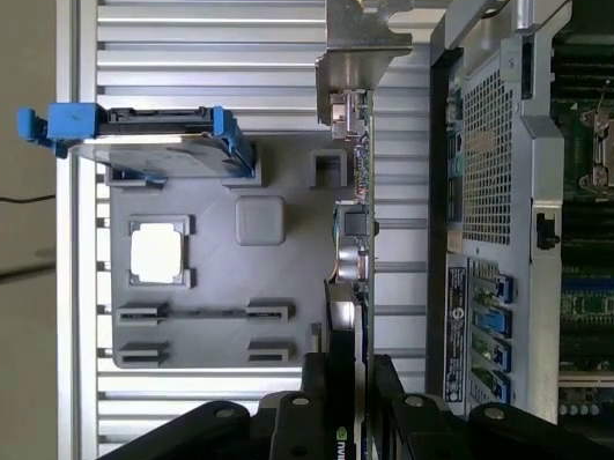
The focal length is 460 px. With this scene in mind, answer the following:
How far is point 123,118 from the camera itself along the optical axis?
10.11 inches

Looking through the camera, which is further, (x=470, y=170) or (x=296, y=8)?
(x=296, y=8)

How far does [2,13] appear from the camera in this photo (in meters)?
1.22

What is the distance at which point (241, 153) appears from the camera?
31.1 centimetres

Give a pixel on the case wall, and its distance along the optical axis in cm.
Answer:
(500,176), 28.1 cm

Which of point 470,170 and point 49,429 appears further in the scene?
point 49,429

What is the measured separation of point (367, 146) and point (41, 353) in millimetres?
1344

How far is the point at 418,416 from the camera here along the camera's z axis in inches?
4.18

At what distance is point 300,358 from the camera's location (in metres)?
0.41

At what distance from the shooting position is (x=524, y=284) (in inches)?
9.74

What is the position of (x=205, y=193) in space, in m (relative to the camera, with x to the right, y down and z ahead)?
(-0.089, -0.032, 0.403)

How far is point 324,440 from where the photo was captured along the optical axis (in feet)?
0.31

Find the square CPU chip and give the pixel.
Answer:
(158, 253)

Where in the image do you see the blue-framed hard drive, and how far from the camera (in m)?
[158, 130], 0.256 m

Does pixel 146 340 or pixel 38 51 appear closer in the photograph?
pixel 146 340

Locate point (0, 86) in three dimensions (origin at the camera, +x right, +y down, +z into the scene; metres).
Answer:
(-0.819, -0.385, 1.221)

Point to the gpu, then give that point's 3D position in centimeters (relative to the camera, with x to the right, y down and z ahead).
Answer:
(352,235), at (1.6, 0.2, 16.3)

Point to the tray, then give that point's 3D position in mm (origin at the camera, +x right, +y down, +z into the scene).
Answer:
(209, 281), at (-86, 45, 406)

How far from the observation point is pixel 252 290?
0.41 metres

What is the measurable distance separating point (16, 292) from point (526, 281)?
4.395 ft

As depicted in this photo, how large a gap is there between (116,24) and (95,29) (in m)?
0.02

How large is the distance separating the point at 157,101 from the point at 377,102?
0.646ft
